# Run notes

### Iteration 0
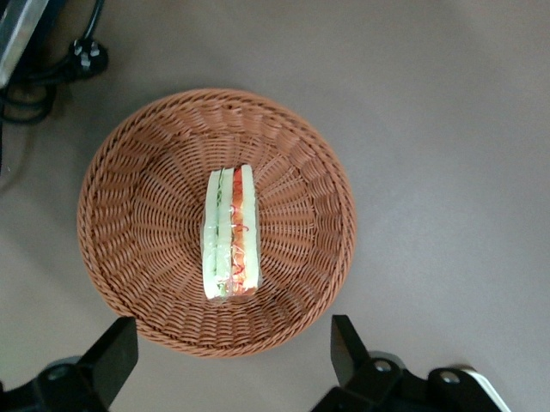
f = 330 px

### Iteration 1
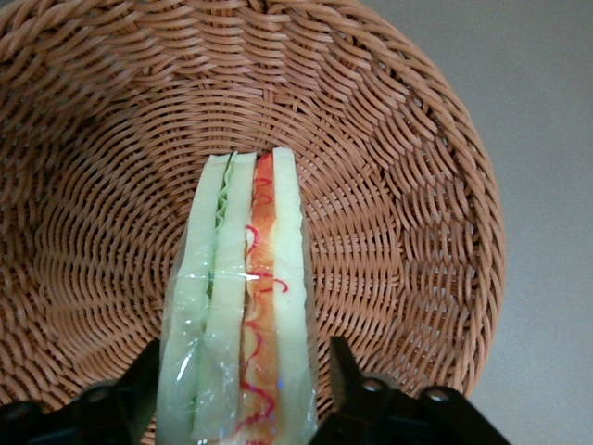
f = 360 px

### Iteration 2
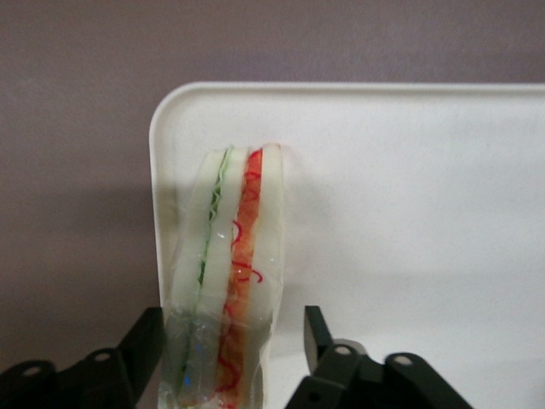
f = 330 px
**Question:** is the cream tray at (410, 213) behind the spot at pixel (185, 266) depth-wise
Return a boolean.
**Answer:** True

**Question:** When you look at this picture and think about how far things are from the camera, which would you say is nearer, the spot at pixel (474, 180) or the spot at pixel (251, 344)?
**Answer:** The spot at pixel (251, 344).

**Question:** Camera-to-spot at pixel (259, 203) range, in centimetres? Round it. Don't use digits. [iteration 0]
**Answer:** Thirty-nine centimetres.

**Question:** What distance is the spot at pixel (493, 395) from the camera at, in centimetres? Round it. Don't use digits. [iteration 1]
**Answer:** Twenty-five centimetres.

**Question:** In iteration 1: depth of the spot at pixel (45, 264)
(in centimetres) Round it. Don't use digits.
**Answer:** Twenty-one centimetres.

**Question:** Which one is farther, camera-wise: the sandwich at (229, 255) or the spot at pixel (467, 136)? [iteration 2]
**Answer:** The spot at pixel (467, 136).

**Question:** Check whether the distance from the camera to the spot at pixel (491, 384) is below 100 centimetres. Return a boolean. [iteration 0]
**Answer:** True

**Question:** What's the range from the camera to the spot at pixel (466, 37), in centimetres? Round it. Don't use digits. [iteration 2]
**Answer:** Nineteen centimetres.

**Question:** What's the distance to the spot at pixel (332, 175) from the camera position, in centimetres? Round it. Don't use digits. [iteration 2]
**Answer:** Twenty-one centimetres.

